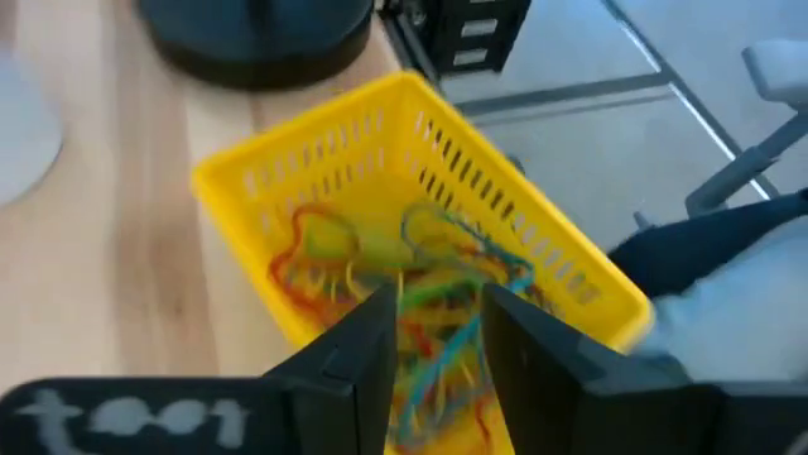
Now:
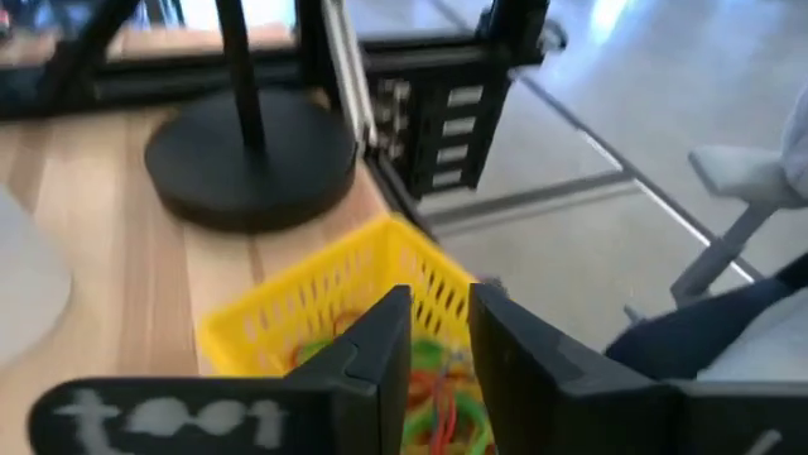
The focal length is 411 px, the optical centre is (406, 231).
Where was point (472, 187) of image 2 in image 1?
[497, 71]
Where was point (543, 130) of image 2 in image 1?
[580, 19]
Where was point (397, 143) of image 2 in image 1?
[419, 11]
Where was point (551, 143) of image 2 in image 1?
[586, 34]
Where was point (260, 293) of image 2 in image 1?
[259, 143]
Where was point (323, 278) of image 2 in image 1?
[329, 138]
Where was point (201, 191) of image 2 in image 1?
[196, 37]
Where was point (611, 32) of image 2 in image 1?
out of view
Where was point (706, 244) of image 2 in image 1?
[730, 158]
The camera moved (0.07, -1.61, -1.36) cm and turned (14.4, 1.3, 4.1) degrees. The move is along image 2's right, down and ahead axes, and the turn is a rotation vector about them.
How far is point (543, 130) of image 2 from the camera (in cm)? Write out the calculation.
Same point in image 1: (580, 19)
Lens distortion: small
With the camera's turn undone = (580, 19) rotated by (-14.4, -1.3, -4.1) degrees = (543, 128)
Disparity in y = 128 − 130 = -2 px, too small to triangulate
Estimated depth ≈ 195.6 cm
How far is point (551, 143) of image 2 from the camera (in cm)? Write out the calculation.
Same point in image 1: (586, 34)
Lens distortion: small
With the camera's turn undone = (586, 34) rotated by (-14.4, -1.3, -4.1) degrees = (551, 140)
Disparity in y = 140 − 143 = -3 px, too small to triangulate
Estimated depth ≈ 188.9 cm
